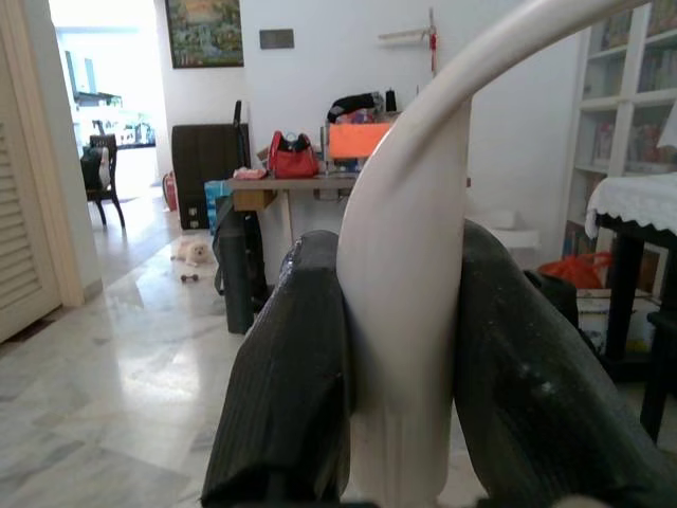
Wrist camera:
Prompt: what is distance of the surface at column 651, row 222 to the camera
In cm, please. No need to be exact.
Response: Approx. 107 cm.

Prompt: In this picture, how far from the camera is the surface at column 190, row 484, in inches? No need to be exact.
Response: Approx. 41 in.

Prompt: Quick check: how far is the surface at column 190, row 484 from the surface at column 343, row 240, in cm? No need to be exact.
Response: Approx. 119 cm.

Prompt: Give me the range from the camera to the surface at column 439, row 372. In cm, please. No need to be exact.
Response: Approx. 7 cm.

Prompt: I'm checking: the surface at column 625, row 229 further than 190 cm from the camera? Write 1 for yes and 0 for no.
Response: 0

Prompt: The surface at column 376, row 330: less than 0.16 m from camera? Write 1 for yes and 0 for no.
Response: 1

